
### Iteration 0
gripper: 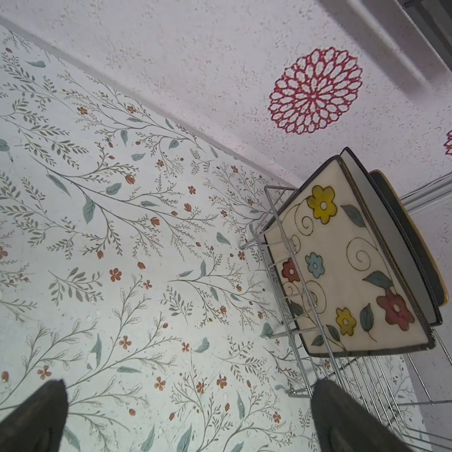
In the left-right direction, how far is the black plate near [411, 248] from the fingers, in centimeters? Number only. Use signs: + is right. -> +24.3
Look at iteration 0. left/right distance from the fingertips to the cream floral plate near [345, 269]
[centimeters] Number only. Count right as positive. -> +19.9

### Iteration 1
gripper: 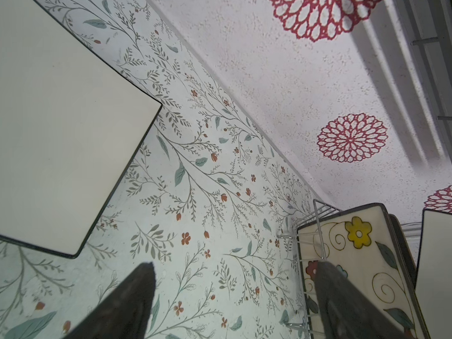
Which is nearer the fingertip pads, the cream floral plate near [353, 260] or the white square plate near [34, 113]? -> white square plate
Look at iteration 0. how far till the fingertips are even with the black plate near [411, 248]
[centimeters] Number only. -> 19.4
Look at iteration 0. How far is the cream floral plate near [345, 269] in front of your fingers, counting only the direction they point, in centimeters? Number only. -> 22.7
